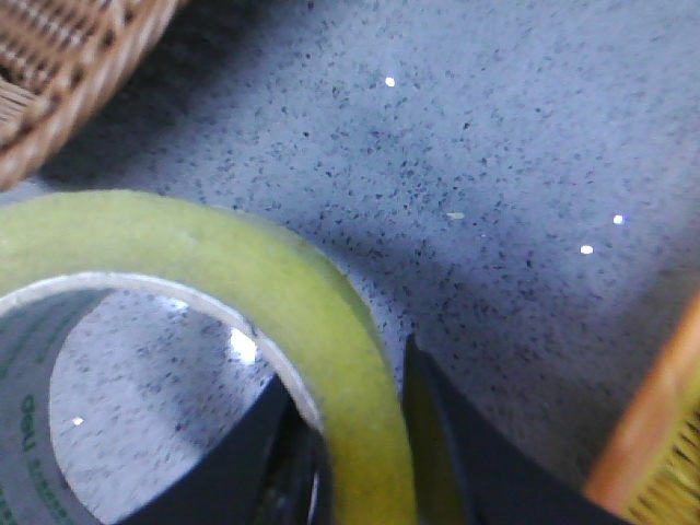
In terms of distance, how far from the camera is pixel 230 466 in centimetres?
7.4

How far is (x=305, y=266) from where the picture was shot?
0.095 metres

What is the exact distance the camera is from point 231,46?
226mm

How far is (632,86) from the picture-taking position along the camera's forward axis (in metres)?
0.220

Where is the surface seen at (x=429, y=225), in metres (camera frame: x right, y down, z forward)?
(0.034, -0.010, 0.218)

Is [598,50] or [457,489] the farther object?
[598,50]

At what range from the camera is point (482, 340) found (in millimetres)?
214

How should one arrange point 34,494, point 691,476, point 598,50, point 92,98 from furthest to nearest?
point 598,50 → point 691,476 → point 92,98 → point 34,494

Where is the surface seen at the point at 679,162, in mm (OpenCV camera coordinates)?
(133, -35, 217)

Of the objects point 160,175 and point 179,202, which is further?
point 160,175

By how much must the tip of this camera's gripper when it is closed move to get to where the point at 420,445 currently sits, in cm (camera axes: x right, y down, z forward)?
(1.0, 0.3, -2.0)

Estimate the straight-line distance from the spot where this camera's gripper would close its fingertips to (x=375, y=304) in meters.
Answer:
0.101

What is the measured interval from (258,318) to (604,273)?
0.563ft

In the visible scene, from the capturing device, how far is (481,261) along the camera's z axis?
0.711 feet

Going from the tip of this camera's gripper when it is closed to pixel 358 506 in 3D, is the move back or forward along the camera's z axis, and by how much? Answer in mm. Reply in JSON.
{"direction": "back", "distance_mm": 26}

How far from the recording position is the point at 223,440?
82 mm

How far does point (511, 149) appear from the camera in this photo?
8.66 inches

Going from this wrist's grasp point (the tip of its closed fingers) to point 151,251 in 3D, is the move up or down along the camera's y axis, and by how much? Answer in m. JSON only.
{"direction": "up", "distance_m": 0.032}

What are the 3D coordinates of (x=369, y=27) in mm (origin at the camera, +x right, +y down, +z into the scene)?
(9, -92, 225)

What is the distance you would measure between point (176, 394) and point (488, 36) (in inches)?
7.60

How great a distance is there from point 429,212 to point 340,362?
13.6cm

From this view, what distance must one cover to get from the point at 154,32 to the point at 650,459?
188 mm

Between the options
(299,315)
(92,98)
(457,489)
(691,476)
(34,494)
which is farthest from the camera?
(691,476)

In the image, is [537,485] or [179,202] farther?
[179,202]

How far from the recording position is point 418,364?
4.19 inches

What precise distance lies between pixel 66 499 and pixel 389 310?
0.409 ft

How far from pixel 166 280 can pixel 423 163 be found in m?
0.152
